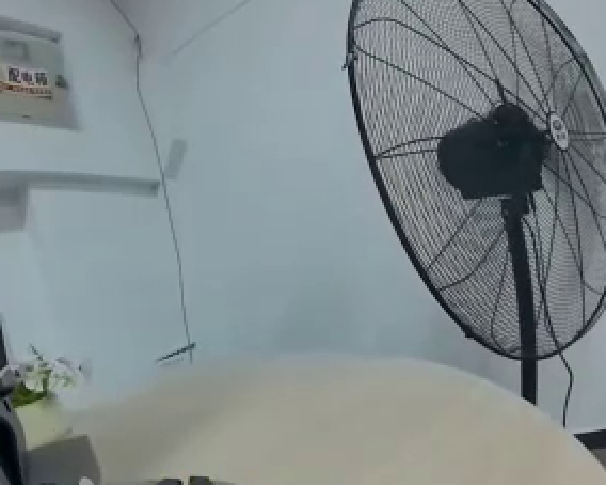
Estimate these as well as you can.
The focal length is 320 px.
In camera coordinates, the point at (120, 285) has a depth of 44 inches.
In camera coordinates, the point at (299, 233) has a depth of 54 inches.
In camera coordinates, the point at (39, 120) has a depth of 38 inches.
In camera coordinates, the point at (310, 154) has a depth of 53 inches.
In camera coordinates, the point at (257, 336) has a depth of 56 inches.
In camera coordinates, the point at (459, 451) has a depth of 10 inches.
